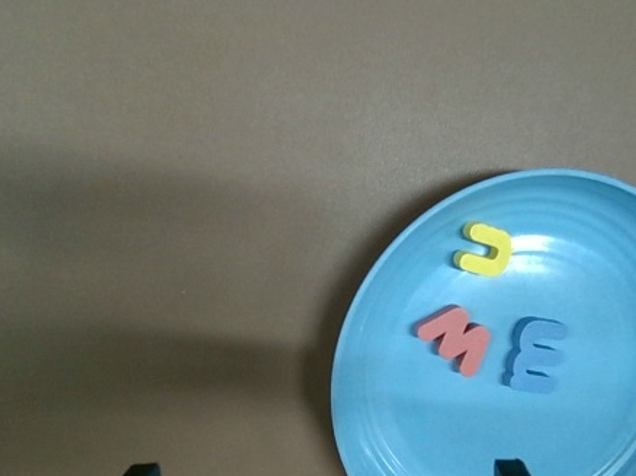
If this photo were flipped horizontally, would the blue letter at (536, 356) appear on the right or left side of the gripper?
Left.
Sweeping right in the camera image, does the gripper travel away from or toward the red letter at (456, 338)?
Toward.
